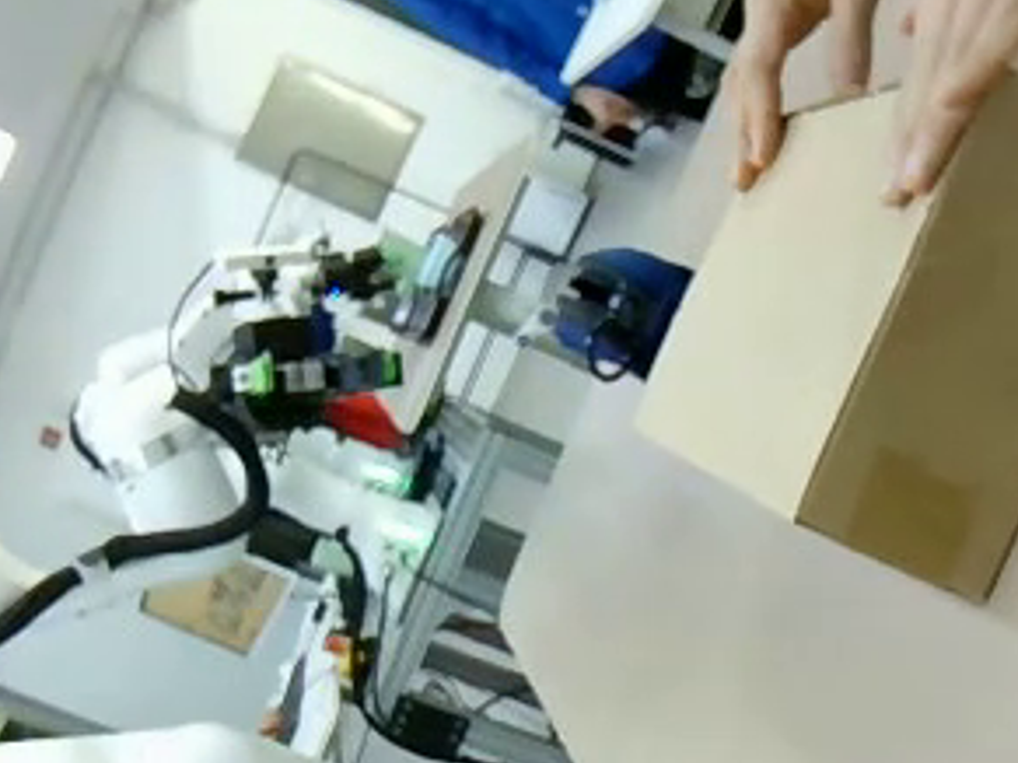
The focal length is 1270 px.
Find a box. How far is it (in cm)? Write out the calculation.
Location: (907, 330)
Opposite edges: (801, 523), (1008, 79)
Size in pixels = sqrt((1008 - 801)**2 + (523 - 79)**2) = 490 px
Real size ~ 17.7 cm
Depth = focal length * real size / size in pixels = 1270 * 17.7 / 490 = 45.9 cm
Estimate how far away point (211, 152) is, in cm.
592.4
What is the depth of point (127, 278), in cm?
593.2
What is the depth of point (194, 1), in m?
5.755
